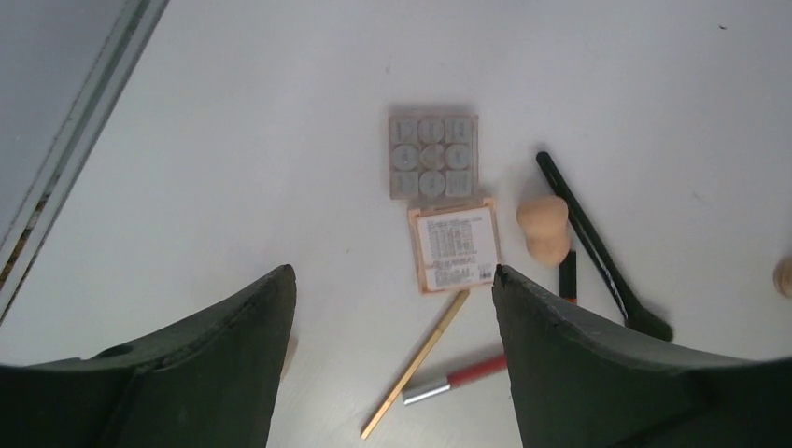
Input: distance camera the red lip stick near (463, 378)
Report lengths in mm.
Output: 327
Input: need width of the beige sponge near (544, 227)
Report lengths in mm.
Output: 33
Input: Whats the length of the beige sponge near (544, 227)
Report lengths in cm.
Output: 5.6
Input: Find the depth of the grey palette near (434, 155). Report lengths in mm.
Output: 312
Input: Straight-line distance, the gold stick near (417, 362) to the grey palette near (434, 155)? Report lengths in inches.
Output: 6.7
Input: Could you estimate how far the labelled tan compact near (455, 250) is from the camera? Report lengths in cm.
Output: 31.8
